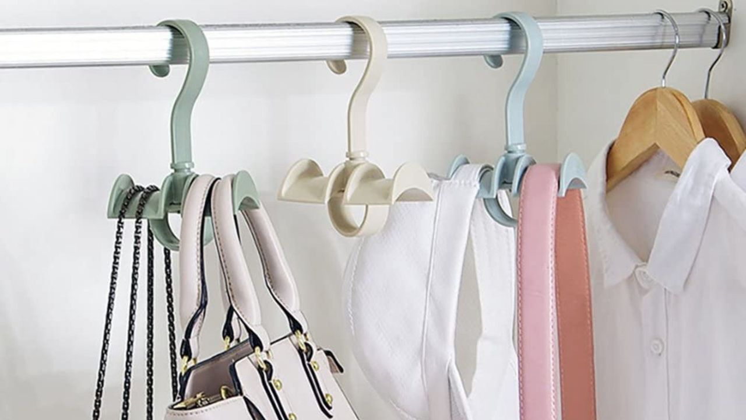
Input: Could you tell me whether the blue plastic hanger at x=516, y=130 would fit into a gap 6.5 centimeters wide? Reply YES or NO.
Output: NO
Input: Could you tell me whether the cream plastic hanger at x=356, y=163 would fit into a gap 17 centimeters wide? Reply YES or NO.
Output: YES
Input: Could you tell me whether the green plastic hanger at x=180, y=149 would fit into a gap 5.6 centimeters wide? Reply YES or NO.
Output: NO
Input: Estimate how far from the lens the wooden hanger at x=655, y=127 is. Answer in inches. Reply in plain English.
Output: The wooden hanger at x=655, y=127 is at a depth of 51.1 inches.
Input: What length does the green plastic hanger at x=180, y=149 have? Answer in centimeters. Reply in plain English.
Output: The estimate for the length of the green plastic hanger at x=180, y=149 is 18.0 centimeters.
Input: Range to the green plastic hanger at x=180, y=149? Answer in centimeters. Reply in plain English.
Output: The green plastic hanger at x=180, y=149 appears at a camera distance of 121.9 centimeters.
